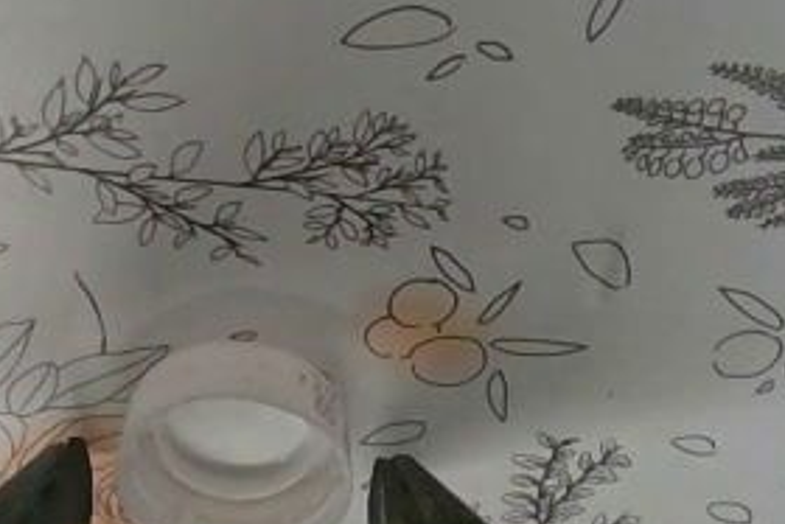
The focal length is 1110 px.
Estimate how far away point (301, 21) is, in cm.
11.4
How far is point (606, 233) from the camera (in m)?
0.128
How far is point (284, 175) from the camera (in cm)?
12.6
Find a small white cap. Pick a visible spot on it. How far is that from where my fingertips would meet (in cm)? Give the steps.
Where the fingertips would meet: at (228, 473), depth: about 14.9 cm
Small white cap: at (231, 455), depth: about 15.0 cm
Forward = object depth - fingertip depth = 15.0 - 14.9 = 0.1 cm
Right of the fingertips: about 0.0 cm
Down from the fingertips: about -0.2 cm
Straight-line distance = sqrt(forward^2 + right^2 + down^2) = sqrt(0.1^2 + 0.0^2 + (-0.2)^2) = 0.2 cm
